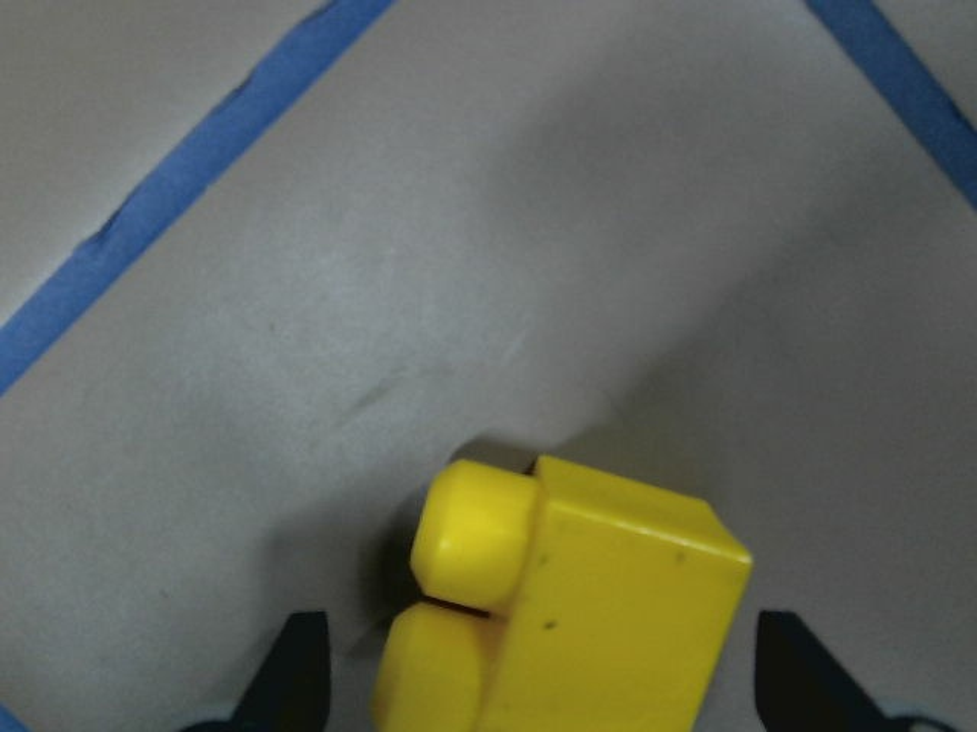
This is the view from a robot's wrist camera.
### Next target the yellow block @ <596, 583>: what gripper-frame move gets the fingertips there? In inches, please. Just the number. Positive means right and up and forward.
[0.2, 1.0, -1.4]

